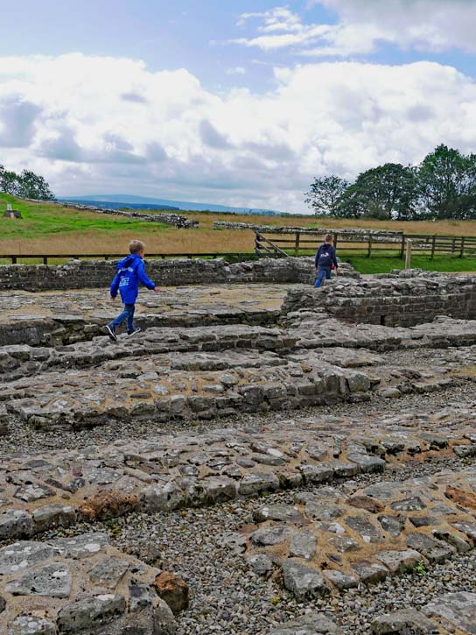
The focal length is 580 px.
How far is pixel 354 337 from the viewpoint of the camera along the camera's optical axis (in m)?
11.0

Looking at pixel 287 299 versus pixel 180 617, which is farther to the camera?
pixel 287 299

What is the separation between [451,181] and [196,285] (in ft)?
219

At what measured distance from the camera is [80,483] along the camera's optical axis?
4877 millimetres

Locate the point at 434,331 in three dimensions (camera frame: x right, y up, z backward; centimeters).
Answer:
(404, -28, -1186)

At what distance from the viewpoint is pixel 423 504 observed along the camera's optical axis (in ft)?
15.1

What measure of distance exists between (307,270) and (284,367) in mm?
13853

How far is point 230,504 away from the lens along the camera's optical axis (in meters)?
4.95

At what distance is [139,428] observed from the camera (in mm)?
6921

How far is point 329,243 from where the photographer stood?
15924mm

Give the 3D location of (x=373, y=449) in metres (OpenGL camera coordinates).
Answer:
(1.36, -1.33, -5.87)

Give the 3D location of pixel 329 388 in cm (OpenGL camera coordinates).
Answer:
(130, -100, -823)

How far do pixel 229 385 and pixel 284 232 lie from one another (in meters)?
22.2

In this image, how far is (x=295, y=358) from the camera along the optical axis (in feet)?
30.9

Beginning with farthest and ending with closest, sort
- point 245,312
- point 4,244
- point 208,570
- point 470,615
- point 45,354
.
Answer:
1. point 4,244
2. point 245,312
3. point 45,354
4. point 208,570
5. point 470,615

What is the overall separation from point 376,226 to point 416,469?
42.8 meters

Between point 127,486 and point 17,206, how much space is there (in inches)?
2192

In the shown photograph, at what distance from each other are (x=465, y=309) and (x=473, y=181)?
67.6 metres

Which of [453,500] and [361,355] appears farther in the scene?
[361,355]

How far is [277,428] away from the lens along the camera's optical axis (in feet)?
22.6

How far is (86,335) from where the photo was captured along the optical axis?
11373 mm

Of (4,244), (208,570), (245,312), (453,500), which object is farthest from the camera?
(4,244)

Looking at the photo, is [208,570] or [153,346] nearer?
[208,570]
